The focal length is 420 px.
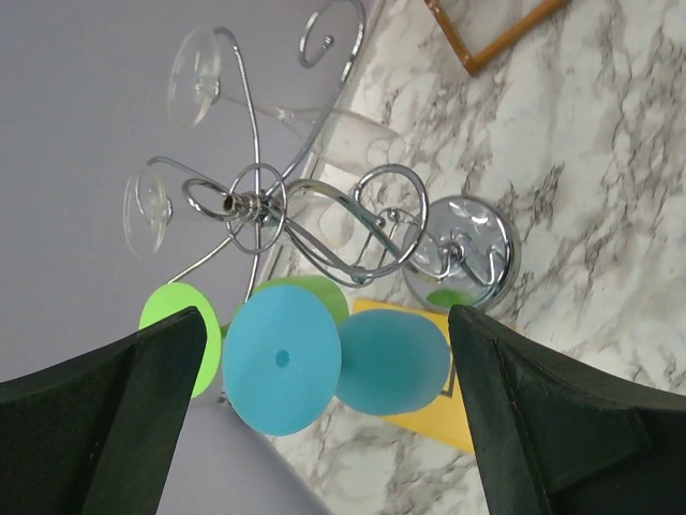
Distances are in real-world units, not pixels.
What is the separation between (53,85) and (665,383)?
0.658 metres

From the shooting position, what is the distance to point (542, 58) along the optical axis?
1.557 feet

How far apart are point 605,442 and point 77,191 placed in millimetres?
548

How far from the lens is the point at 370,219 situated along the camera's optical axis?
1.224 ft

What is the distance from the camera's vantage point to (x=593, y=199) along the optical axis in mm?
433

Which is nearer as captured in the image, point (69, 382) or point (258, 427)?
point (69, 382)

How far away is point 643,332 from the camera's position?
0.398 meters

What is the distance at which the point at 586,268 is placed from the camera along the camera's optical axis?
43.1 cm

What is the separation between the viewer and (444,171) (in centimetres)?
53.9

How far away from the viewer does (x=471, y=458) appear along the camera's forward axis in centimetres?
48.7

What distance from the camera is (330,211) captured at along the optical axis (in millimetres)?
649

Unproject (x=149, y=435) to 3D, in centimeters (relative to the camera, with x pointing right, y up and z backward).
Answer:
(-5.0, -4.4, -10.6)

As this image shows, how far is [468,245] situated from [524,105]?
174 mm

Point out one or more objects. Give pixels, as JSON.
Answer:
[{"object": "lime-green plastic wine glass", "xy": [177, 304]}, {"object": "opaque blue plastic wine glass", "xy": [281, 359]}]

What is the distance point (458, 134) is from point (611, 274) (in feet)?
0.792

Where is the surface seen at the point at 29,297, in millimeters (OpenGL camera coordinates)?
(-371, -40, -485)

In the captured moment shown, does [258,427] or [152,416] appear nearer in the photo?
[152,416]

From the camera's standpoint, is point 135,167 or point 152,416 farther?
point 135,167
